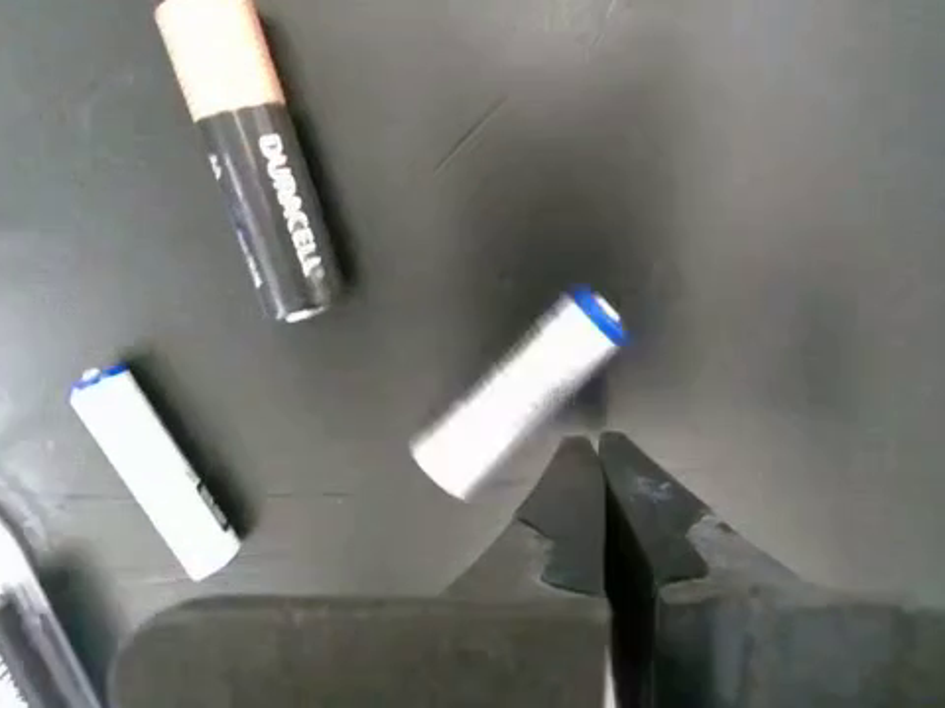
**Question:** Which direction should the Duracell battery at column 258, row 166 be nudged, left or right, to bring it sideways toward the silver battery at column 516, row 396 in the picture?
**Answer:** right

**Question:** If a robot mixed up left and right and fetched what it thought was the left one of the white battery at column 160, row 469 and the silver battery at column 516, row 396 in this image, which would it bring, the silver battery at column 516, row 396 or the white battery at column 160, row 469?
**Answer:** the silver battery

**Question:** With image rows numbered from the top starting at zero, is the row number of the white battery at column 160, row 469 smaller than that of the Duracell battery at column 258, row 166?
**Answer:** no

